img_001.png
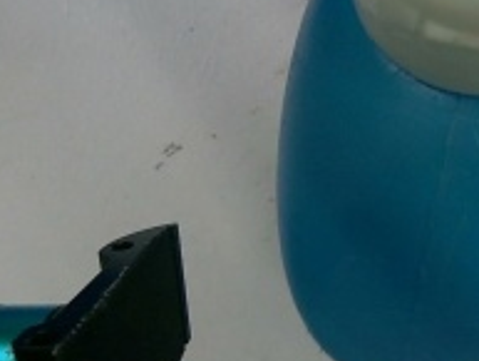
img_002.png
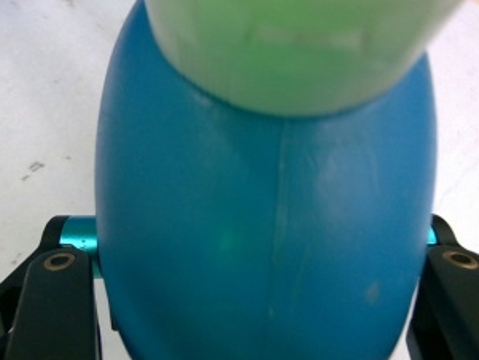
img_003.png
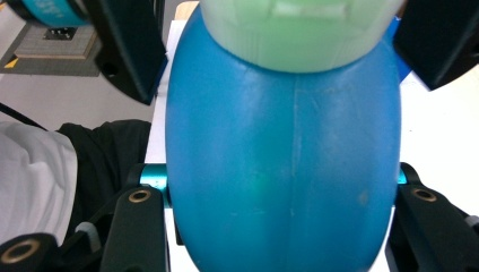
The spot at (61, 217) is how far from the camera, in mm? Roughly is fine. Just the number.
319
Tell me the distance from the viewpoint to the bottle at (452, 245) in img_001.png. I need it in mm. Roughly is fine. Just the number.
93
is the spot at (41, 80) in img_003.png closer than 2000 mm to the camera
Yes.
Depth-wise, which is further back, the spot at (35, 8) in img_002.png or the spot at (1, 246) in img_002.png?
spot at (35, 8) in img_002.png
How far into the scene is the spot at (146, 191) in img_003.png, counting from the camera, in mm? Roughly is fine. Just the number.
66
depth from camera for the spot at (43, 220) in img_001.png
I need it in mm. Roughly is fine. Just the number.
276
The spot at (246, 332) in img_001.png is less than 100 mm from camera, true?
No.
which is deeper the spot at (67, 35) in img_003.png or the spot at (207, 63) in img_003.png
spot at (67, 35) in img_003.png
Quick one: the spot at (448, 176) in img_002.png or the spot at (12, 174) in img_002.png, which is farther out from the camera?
spot at (448, 176) in img_002.png
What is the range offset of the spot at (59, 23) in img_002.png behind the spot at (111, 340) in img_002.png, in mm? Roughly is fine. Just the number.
65
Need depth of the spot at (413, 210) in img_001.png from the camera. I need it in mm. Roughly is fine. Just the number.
97
